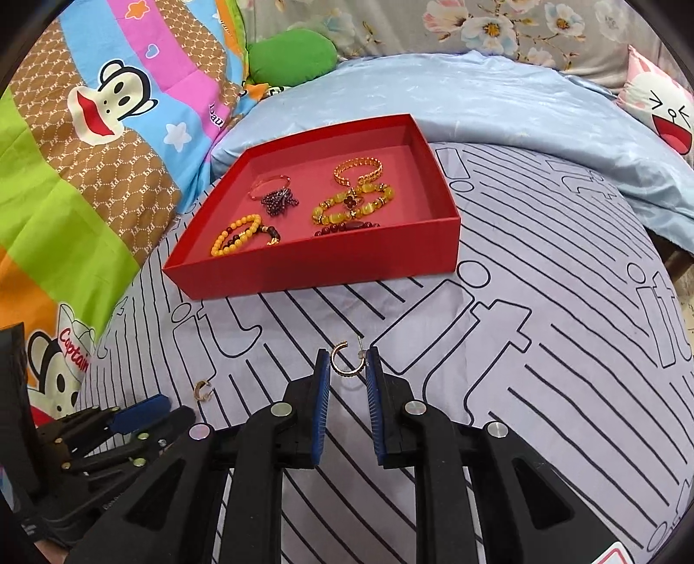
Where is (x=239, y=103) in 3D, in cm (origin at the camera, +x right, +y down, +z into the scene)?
(-29.5, -51.1, 55.5)

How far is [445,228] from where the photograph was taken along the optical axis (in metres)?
0.151

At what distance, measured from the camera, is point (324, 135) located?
1.049ft

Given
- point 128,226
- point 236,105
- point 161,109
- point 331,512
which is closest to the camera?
point 331,512

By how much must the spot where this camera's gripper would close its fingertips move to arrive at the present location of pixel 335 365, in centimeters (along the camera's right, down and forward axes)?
(-0.9, 0.9, 3.4)

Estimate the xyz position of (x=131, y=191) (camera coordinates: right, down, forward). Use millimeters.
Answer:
(-338, -156, 295)

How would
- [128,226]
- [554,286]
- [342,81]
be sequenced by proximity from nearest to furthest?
[554,286] < [128,226] < [342,81]

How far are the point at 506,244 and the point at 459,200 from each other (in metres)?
0.068

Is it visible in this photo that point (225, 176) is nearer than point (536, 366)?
No

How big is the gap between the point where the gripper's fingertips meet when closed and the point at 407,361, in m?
0.044

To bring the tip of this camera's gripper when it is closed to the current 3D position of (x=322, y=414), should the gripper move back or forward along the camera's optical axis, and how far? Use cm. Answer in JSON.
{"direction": "back", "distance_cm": 4.7}

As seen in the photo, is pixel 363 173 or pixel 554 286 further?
pixel 363 173

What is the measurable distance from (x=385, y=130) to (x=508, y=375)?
32.0 centimetres

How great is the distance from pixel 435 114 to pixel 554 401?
1.234ft

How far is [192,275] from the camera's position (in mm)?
199

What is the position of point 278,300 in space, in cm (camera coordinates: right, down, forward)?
(-5.5, 0.7, 20.8)

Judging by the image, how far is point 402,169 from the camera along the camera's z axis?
0.285 m

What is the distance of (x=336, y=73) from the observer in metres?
0.703

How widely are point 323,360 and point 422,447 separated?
0.058m

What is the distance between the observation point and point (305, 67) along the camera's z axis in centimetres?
69.2

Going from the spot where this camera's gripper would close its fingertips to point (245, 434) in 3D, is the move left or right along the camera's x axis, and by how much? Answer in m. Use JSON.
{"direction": "left", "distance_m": 0.030}

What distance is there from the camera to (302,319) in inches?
7.59

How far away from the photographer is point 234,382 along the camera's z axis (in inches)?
6.85

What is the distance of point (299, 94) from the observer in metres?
0.569

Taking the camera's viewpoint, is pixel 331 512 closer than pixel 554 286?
Yes

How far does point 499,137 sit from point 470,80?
1.099 feet

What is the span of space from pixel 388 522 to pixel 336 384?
9.0 cm
